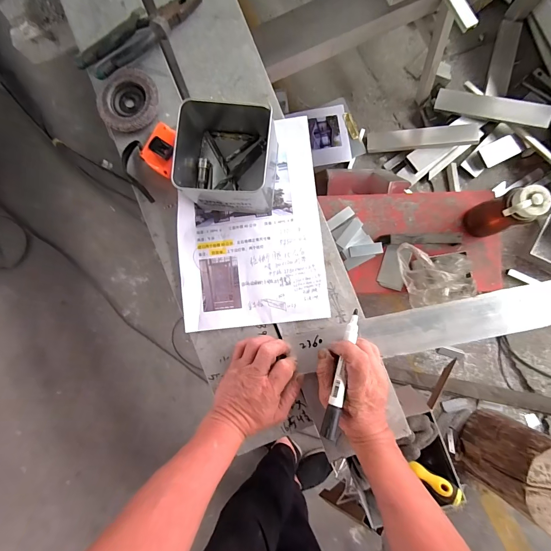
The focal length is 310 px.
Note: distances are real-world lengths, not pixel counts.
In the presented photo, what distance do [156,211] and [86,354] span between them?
964 mm

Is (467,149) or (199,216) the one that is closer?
(199,216)

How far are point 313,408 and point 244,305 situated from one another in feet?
0.56

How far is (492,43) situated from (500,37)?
0.112ft

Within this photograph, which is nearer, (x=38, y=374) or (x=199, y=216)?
(x=199, y=216)

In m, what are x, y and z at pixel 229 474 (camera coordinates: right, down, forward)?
(-0.151, 0.655, 1.006)

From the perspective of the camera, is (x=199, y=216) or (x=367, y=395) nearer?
(x=367, y=395)

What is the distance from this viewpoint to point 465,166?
42.25 inches

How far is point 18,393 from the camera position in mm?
1202

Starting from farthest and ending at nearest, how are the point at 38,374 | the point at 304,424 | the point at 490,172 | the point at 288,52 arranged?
the point at 38,374
the point at 490,172
the point at 288,52
the point at 304,424

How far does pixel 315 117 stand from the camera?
1.11 metres

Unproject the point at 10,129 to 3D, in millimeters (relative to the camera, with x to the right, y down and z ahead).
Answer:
(-1056, -580, 1220)

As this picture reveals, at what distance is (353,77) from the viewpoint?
1141 millimetres

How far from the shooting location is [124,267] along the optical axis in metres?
1.17

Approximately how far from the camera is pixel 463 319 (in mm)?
417

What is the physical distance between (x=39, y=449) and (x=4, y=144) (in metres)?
1.20

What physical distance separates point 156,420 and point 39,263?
0.76m

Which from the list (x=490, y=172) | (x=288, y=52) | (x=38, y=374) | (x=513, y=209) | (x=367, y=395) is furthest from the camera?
(x=38, y=374)

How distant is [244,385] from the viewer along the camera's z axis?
1.294ft

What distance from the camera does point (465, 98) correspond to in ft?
3.48

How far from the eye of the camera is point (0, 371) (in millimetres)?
1169

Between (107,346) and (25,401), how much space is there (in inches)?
17.24

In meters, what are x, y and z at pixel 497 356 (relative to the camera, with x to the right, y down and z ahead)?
(0.758, 0.277, 1.047)
